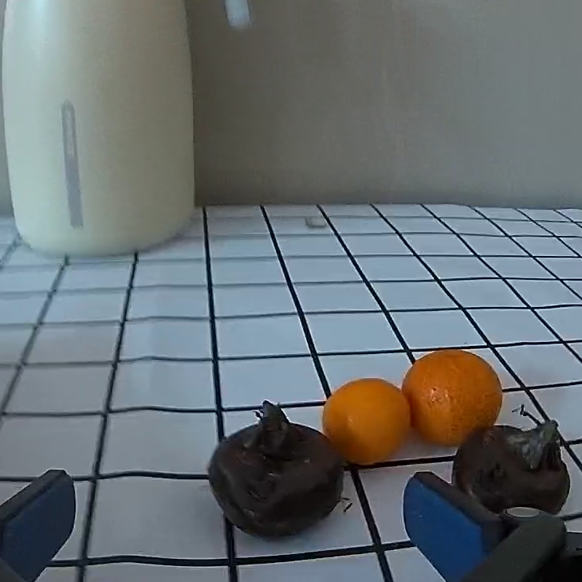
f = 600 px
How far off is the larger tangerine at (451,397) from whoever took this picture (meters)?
Approximately 0.209 m
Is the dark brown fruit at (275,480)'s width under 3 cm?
No
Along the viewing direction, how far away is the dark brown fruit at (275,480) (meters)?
Approximately 0.180 m
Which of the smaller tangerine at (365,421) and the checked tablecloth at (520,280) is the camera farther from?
The checked tablecloth
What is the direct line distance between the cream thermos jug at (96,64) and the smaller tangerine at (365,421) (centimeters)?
Approximately 26.5 cm
